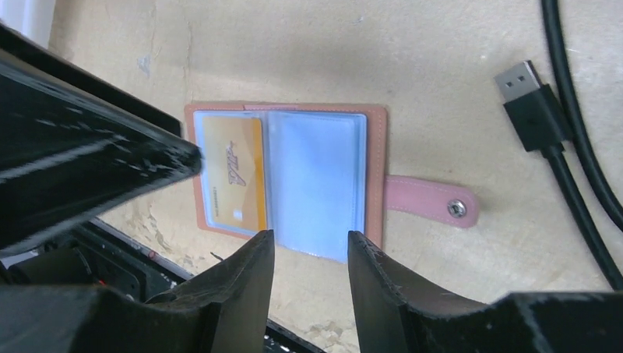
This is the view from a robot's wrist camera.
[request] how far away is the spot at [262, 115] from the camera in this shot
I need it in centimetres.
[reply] Approximately 23.2 cm
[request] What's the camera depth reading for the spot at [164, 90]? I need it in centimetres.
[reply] Approximately 27.8 cm
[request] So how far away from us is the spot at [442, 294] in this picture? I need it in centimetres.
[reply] Approximately 7.9 cm
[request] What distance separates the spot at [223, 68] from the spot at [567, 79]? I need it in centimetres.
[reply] Approximately 20.5 cm
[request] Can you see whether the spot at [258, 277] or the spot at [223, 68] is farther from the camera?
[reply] The spot at [223, 68]
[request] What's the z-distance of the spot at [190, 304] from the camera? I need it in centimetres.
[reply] Approximately 6.6 cm
